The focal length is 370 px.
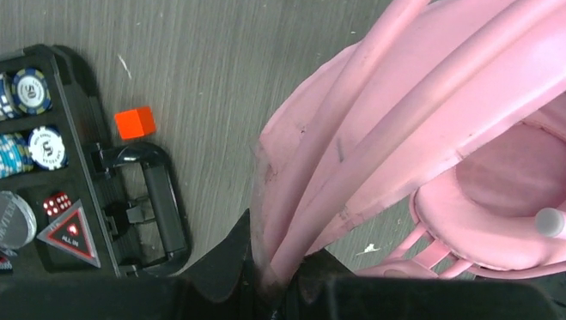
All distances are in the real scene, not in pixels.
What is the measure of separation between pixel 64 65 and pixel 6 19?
113mm

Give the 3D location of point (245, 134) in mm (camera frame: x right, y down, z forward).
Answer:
(-36, -24, 350)

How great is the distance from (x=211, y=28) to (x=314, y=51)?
0.310 ft

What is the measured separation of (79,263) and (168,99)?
186mm

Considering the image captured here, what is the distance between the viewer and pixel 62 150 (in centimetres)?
33.2

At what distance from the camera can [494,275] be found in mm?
182

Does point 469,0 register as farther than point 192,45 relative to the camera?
No

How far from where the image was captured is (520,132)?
0.171 m

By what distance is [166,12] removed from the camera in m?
0.336

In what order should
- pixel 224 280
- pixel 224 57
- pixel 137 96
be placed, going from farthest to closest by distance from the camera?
pixel 137 96 → pixel 224 57 → pixel 224 280

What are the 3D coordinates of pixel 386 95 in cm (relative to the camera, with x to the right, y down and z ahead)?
(2.4, -1.5, 8.8)

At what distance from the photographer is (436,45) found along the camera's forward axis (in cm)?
8.7

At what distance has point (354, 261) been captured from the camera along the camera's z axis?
361mm

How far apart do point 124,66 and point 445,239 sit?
0.316 m

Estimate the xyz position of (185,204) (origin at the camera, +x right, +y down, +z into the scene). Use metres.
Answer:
(-0.101, 0.046, 0.379)

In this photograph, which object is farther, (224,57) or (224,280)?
(224,57)

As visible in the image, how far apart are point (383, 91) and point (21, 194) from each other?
15.20 inches

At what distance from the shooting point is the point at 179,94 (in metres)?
0.352

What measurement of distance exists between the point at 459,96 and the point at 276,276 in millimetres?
59

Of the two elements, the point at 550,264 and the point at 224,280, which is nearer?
the point at 224,280

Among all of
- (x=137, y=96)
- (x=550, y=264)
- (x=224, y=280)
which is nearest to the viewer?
(x=224, y=280)

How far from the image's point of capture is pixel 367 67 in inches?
3.26

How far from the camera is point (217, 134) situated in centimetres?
35.5
